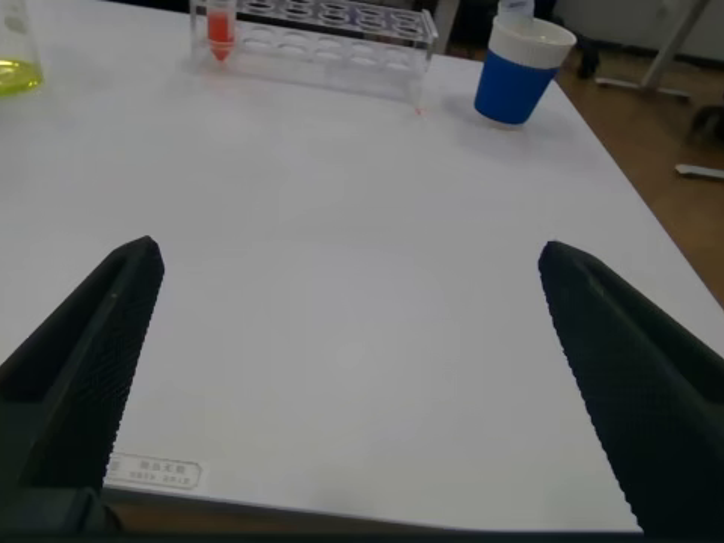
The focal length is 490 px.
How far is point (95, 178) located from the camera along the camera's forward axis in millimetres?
342

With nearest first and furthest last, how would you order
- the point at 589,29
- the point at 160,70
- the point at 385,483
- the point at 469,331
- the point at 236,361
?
the point at 385,483
the point at 236,361
the point at 469,331
the point at 160,70
the point at 589,29

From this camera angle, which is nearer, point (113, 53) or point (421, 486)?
point (421, 486)

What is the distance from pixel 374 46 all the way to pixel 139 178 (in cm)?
33.1

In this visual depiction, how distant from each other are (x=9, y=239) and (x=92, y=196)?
6.2cm

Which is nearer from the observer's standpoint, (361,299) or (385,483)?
(385,483)

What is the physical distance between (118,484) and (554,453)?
0.21 metres

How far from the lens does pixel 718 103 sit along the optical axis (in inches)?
120.35

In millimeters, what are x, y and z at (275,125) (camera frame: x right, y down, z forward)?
(-81, -134, 447)

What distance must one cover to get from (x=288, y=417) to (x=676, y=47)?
10.782 feet

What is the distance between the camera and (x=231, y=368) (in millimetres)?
251

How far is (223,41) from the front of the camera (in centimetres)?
48.6

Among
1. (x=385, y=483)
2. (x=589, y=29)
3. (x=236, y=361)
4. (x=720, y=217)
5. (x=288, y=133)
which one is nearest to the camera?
(x=385, y=483)

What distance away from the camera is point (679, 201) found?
2.06 meters

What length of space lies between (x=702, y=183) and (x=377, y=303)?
7.972 ft

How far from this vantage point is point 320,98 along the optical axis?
0.50 meters

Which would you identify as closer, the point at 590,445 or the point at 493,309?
the point at 590,445

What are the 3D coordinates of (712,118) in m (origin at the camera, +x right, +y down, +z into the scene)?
(1.845, -0.810, 2.768)

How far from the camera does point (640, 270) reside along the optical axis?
1.269 feet

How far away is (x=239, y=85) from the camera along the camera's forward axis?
493 mm

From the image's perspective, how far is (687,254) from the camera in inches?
70.46

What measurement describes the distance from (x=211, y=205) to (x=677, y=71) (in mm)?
3913

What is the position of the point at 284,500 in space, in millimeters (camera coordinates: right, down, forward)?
(-34, 100, 209)
